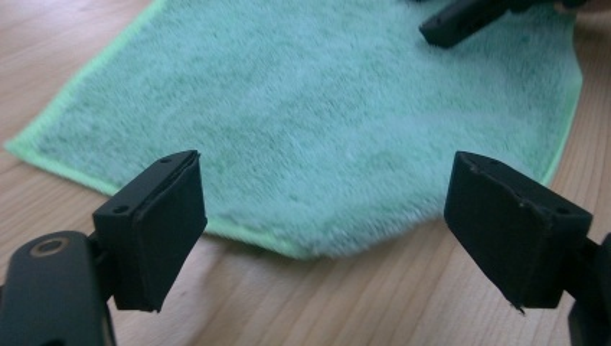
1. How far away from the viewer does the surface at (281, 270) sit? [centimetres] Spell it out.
thirteen centimetres
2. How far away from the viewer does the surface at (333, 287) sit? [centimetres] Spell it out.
thirteen centimetres
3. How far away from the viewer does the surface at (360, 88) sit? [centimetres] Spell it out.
seventeen centimetres
